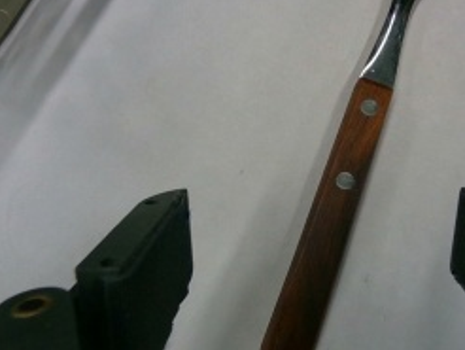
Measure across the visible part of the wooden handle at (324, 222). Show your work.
Real span ≈ 1.4 cm
Edges: (308, 217), (349, 231)
Span in the image = √((349 − 308)² + (231 − 217)²) = 43 px
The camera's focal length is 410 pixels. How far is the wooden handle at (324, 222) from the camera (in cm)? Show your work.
Distance from the camera = focal length × real span ÷ span in the image = 410 × 1.4 ÷ 43 = 13.3 cm
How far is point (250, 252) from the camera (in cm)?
14.0
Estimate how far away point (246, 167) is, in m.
0.145
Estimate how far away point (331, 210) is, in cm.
13.4
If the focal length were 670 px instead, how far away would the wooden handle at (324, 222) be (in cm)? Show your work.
Distance from the camera = focal length × real span ÷ span in the image = 670 × 1.4 ÷ 43 = 21.8 cm
